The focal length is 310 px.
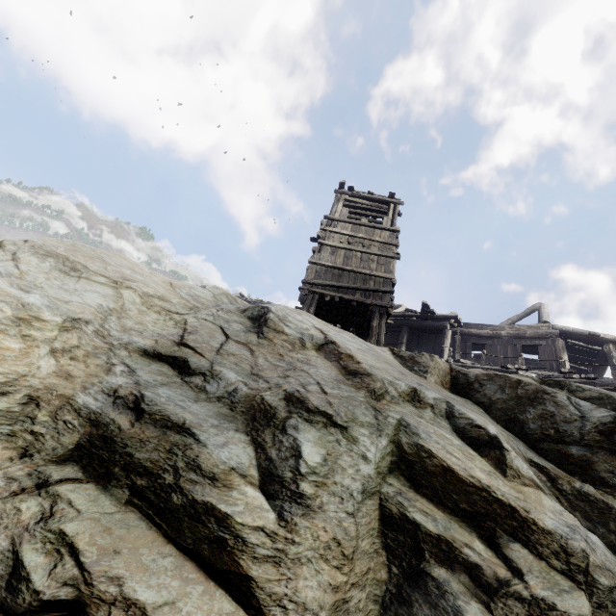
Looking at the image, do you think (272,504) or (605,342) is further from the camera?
(605,342)

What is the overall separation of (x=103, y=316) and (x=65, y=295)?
388mm

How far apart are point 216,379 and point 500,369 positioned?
15058mm

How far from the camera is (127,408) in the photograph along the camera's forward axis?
8.68 ft

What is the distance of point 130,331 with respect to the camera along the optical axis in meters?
3.52

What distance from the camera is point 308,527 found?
8.14 ft

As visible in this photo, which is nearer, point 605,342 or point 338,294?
point 338,294

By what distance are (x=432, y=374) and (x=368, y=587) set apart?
3811mm

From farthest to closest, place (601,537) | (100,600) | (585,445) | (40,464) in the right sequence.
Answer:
(585,445), (601,537), (40,464), (100,600)

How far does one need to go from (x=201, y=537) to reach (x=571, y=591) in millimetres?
3215

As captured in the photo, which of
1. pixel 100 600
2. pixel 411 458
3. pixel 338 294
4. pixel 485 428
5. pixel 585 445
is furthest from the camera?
pixel 338 294

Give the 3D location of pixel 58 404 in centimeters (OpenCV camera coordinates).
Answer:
(-214, 83, 264)

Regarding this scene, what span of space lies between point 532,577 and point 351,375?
238 cm

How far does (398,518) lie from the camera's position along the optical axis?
119 inches

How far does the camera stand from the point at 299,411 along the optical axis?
9.70 ft

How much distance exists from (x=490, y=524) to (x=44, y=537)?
372 cm

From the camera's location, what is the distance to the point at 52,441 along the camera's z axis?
255cm

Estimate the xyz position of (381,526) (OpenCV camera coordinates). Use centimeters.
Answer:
(73, 216, 304)

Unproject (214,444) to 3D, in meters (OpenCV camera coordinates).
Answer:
(-0.80, 1.16, 2.62)

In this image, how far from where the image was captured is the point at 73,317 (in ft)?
9.81

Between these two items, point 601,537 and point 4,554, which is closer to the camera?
point 4,554

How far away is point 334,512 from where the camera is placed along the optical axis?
2615mm

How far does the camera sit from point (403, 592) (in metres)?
2.81
